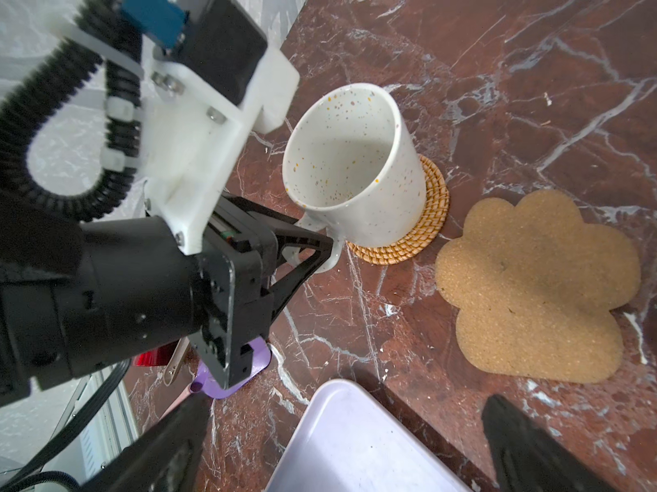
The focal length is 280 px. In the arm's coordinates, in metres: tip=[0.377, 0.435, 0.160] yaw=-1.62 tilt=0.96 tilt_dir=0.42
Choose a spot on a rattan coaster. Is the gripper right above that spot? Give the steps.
Rattan coaster: at (385, 255)
Going straight down, the gripper lands at: (441, 377)
Gap right in the picture ≈ -0.034 m
Gap up in the picture ≈ 0.094 m
Picture right, in the arm's axes = (cos(yaw), sin(yaw)) = (cos(-1.62), sin(-1.62)) = (-0.049, -0.999)
Picture up, in the arm's axes = (-sin(yaw), cos(yaw)) = (0.999, -0.049)
Move = gap right × picture right + gap up × picture up = -0.034 × (-0.049, -0.999) + 0.094 × (0.999, -0.049) = (0.096, 0.029) m
New position = tip + move = (0.377, 0.435) + (0.096, 0.029) = (0.473, 0.464) m
Distance to move = √(0.096² + 0.029²) = 0.100 m
Lined up (within 0.02 m)? 0.100 ≥ 0.02, so no
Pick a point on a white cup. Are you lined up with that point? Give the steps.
White cup: at (352, 168)
Going straight down, the gripper lands at: (441, 377)
Gap right in the picture ≈ -0.047 m
Gap up in the picture ≈ 0.166 m
Picture right, in the arm's axes = (cos(yaw), sin(yaw)) = (cos(-1.62), sin(-1.62)) = (-0.049, -0.999)
Picture up, in the arm's axes = (-sin(yaw), cos(yaw)) = (0.999, -0.049)
Move = gap right × picture right + gap up × picture up = -0.047 × (-0.049, -0.999) + 0.166 × (0.999, -0.049) = (0.168, 0.039) m
New position = tip + move = (0.377, 0.435) + (0.168, 0.039) = (0.545, 0.474) m
Distance to move = √(0.168² + 0.039²) = 0.172 m
Lined up (within 0.02 m)? 0.172 ≥ 0.02, so no
